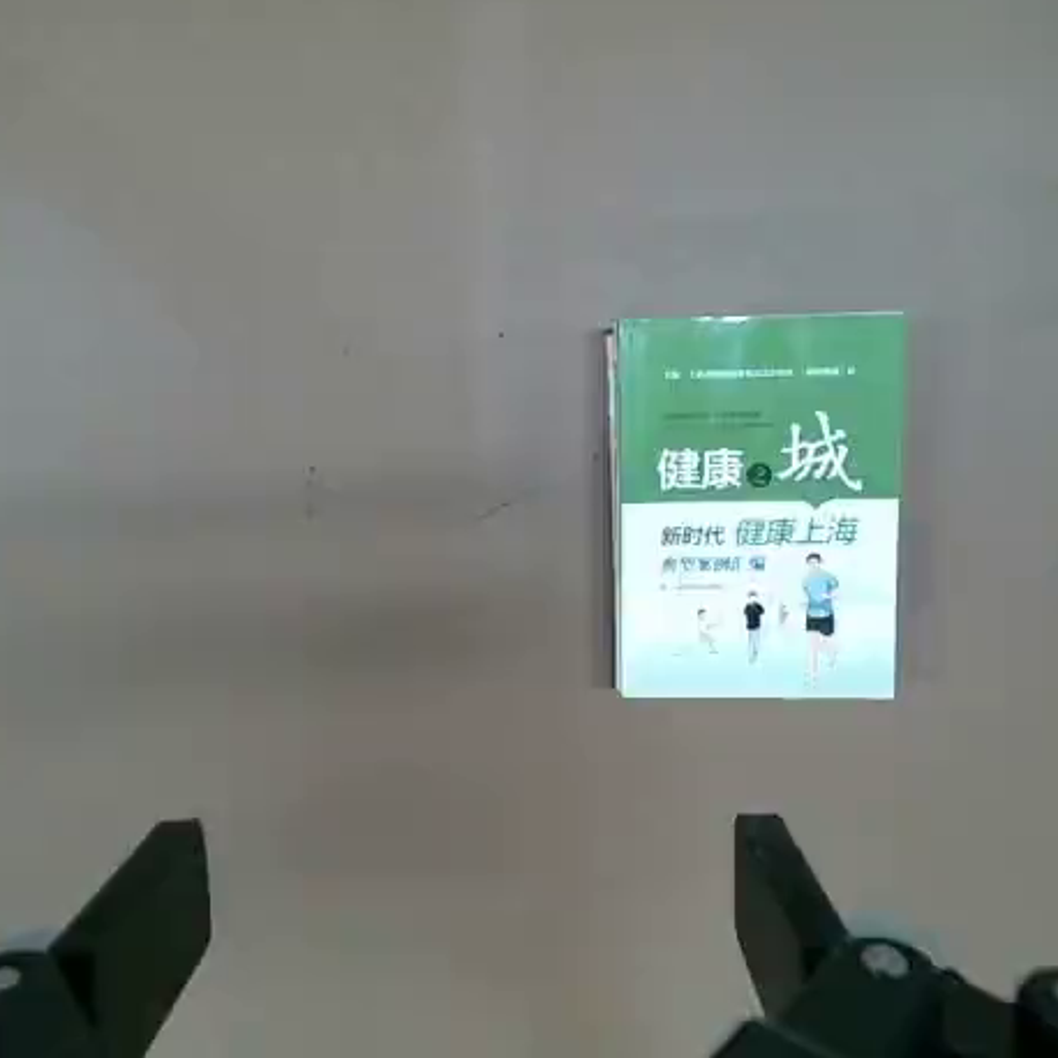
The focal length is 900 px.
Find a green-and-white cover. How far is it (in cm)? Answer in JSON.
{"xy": [758, 428], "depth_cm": 54.7}
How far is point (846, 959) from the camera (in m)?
0.10
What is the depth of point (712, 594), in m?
0.56
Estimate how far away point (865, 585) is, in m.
0.56
